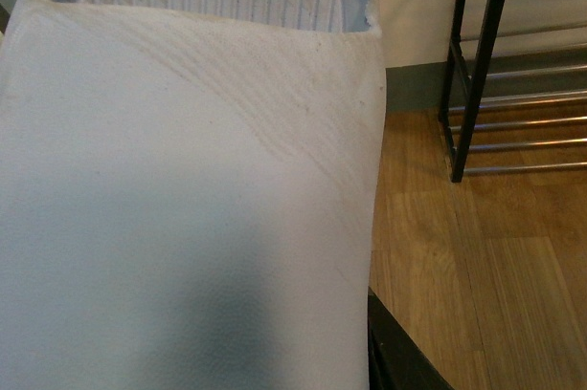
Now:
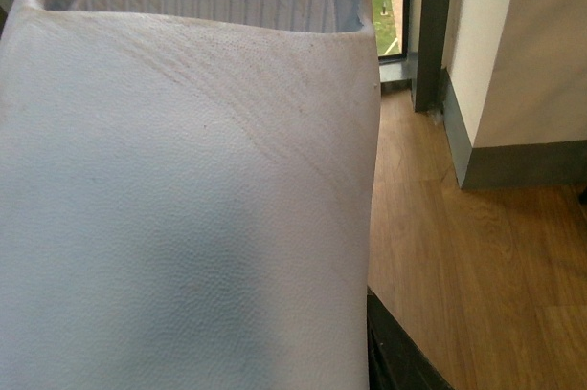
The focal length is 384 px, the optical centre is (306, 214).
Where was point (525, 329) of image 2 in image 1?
[526, 331]
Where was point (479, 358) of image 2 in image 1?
[479, 360]
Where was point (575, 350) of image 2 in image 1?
[577, 353]
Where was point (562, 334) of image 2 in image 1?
[564, 336]
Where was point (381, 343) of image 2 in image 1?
on the gripper
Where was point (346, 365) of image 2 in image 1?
on the gripper
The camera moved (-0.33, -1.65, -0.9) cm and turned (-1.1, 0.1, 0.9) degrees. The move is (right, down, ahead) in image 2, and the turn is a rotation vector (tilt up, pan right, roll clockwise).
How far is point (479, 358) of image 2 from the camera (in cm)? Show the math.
Same point in image 1: (479, 360)
Lens distortion: small
With the camera's turn undone = (479, 360) rotated by (1.1, -0.1, -0.9) degrees = (479, 349)
Shift in y = 349 − 358 = -9 px, too small to triangulate
Estimated depth ≈ 55.0 cm
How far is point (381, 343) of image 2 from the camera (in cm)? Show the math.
Same point in image 1: it moves with the camera, so can't triangulate
Estimated depth ≈ 7.0 cm
